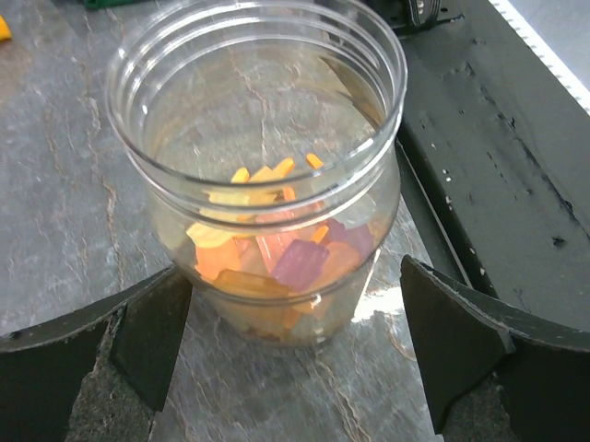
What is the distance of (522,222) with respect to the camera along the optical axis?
19.6 cm

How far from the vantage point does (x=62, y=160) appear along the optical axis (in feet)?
0.745

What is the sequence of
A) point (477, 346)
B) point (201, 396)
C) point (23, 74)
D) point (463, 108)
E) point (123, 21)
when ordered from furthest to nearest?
point (123, 21) > point (23, 74) > point (463, 108) > point (201, 396) > point (477, 346)

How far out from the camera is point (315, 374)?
0.537ft

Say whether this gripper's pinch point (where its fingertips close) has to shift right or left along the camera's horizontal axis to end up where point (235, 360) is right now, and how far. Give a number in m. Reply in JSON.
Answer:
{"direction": "left", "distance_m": 0.029}

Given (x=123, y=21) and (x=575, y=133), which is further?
(x=123, y=21)

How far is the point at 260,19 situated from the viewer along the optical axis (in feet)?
0.308

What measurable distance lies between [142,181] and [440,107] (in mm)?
196

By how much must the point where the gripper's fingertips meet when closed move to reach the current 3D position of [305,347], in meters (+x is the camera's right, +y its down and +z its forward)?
(0.004, 0.040, 0.020)

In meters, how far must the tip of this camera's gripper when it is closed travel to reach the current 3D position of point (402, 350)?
0.067

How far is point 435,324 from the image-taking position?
11.2 cm

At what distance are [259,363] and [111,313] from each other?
0.301 ft

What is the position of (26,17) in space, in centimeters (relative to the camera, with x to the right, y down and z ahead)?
(-23.0, -17.2, 30.1)

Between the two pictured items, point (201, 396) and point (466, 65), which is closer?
point (201, 396)

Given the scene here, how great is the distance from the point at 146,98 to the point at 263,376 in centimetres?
12.7

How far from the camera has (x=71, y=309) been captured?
7.13 inches

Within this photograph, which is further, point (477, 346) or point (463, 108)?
point (463, 108)

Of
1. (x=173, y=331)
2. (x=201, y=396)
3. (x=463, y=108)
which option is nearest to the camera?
(x=173, y=331)

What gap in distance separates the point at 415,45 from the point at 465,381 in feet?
0.821

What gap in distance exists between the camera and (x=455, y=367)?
0.321ft

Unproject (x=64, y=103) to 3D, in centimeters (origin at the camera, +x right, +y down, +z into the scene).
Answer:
(-16.6, -8.4, 25.1)

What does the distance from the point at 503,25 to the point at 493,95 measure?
0.259 feet

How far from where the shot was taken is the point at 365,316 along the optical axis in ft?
0.577

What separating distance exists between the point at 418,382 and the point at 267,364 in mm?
68

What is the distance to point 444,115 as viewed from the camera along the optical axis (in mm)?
236

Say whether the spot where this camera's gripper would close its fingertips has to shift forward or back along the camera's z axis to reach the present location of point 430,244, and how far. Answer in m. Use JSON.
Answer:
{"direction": "forward", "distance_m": 0.047}

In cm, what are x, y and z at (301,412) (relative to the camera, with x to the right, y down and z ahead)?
(0.1, 8.3, 15.6)
